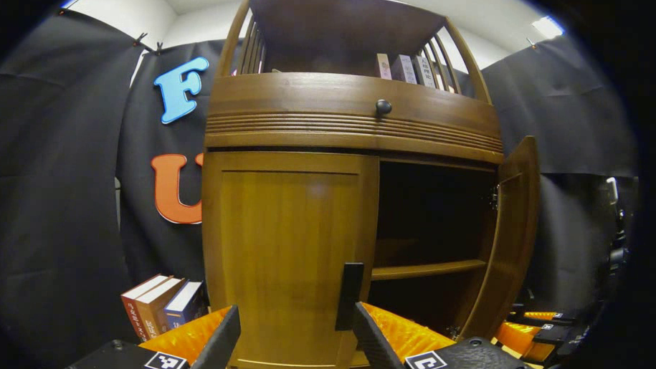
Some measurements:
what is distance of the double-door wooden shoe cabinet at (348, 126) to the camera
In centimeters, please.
33.5 centimeters
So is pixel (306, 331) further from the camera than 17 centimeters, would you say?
yes
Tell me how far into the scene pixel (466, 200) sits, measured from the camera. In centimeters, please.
47.9 centimeters
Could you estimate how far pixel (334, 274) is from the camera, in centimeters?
33.5 centimeters
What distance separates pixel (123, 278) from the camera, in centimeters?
52.3 centimeters
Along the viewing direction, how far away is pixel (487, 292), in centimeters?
34.5 centimeters
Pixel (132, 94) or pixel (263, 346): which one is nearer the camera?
pixel (263, 346)
